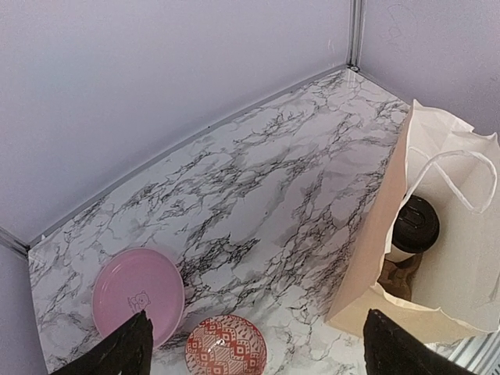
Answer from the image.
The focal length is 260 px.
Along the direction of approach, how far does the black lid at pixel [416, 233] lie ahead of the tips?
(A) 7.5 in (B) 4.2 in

A

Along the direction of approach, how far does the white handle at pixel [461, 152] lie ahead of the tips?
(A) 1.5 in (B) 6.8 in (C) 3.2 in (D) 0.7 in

B

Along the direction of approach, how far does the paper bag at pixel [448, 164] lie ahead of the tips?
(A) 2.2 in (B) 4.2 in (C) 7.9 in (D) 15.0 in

C

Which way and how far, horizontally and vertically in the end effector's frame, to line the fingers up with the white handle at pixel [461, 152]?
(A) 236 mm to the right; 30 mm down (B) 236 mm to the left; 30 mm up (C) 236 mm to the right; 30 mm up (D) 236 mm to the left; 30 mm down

C

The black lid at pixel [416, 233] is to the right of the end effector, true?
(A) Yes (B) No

A

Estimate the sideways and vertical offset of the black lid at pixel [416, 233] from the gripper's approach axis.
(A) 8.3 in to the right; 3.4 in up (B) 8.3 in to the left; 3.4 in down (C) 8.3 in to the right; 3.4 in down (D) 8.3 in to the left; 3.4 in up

C

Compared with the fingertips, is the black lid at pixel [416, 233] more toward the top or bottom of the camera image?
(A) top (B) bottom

A

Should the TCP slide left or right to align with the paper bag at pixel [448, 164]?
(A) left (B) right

B

